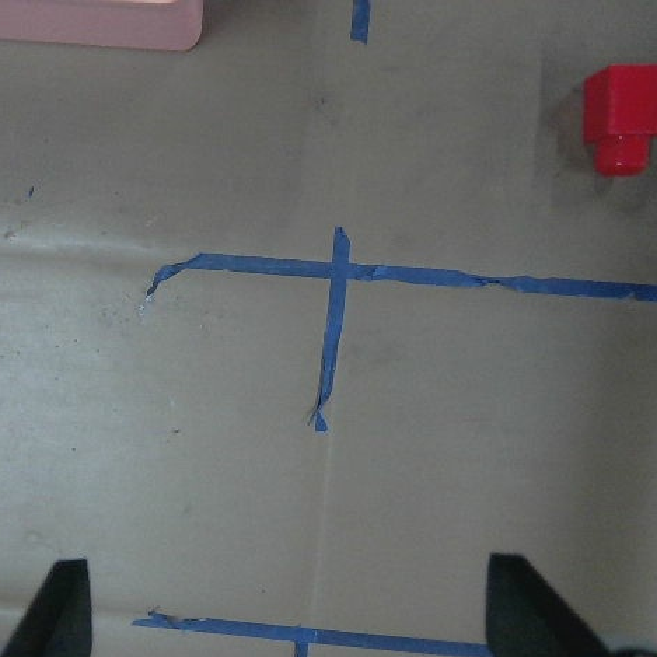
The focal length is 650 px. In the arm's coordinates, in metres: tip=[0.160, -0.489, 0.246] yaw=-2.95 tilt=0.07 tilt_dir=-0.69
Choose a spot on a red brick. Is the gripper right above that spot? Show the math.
Red brick: pixel (625, 112)
Where the gripper would land: (275, 404)
Offset right in the image ≈ 0.192 m
Offset up in the image ≈ 0.163 m
Image right, in the arm's axes = (cos(yaw), sin(yaw)) = (cos(-2.95), sin(-2.95)) = (-0.982, -0.190)
Image up, in the arm's axes = (-sin(yaw), cos(yaw)) = (0.190, -0.982)
Move = offset right × image right + offset up × image up = 0.192 × (-0.982, -0.190) + 0.163 × (0.190, -0.982) = (-0.158, -0.197) m
Target = tip + move = (0.160, -0.489) + (-0.158, -0.197) = (0.002, -0.686) m
Length of the move = √((-0.158)² + (-0.197)²) = 0.253 m
Lined up (within 0.02 m)? 0.253 ≥ 0.02, so no
